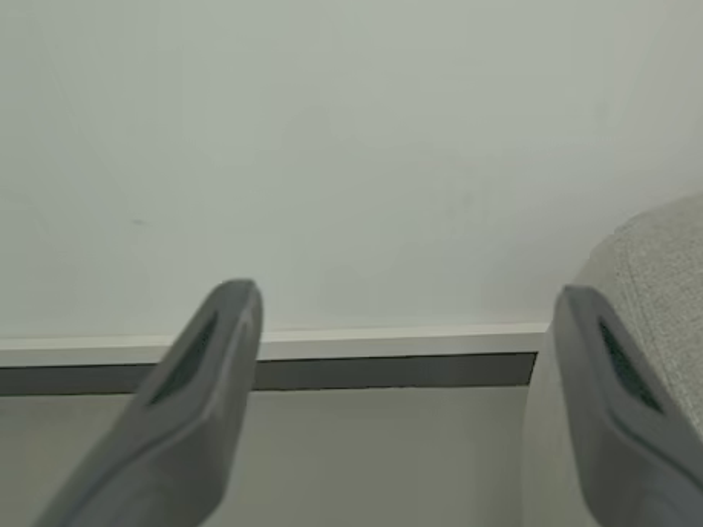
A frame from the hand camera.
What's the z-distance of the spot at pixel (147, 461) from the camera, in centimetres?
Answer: 8.0 cm.
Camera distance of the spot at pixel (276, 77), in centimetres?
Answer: 58.2 cm.
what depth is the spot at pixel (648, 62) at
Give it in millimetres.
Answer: 539 mm.
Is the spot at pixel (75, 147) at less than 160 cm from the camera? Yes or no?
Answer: Yes.
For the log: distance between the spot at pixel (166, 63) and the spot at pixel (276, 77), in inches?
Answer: 3.4 in.
